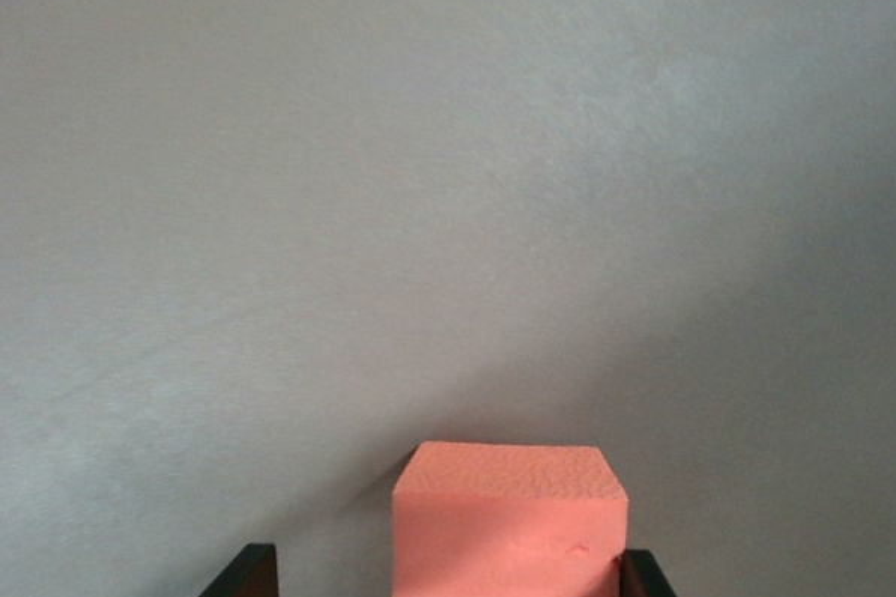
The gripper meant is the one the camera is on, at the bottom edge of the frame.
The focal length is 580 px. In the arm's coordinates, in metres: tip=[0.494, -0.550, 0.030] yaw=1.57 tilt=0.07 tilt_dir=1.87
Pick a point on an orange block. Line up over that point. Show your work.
Orange block: at (510, 572)
Going straight down, the gripper lands at: (449, 581)
Offset right in the image ≈ 0.015 m
Offset up in the image ≈ 0.011 m
Image right, in the arm's axes = (cos(yaw), sin(yaw)) = (cos(1.57), sin(1.57)) = (0.001, 1.000)
Image up, in the arm's axes = (-sin(yaw), cos(yaw)) = (-1.000, 0.001)
Move = offset right × image right + offset up × image up = 0.015 × (0.001, 1.000) + 0.011 × (-1.000, 0.001) = (-0.011, 0.015) m
Target = tip + move = (0.494, -0.550) + (-0.011, 0.015) = (0.483, -0.535) m
Distance to move = √((-0.011)² + 0.015²) = 0.019 m
Already lined up (within 0.02 m)? 0.019 < 0.02, so yes
